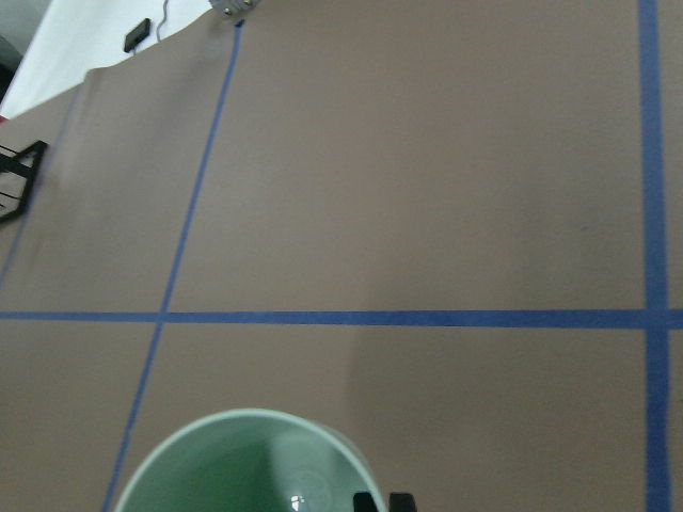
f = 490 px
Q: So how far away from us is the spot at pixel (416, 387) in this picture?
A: 299 mm.
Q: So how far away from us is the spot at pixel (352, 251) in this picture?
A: 363 mm.
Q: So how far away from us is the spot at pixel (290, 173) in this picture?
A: 432 mm.
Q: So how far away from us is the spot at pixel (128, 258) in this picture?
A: 533 mm.
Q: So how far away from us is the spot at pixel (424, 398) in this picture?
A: 294 mm.
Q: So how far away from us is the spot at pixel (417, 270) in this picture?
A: 327 mm.
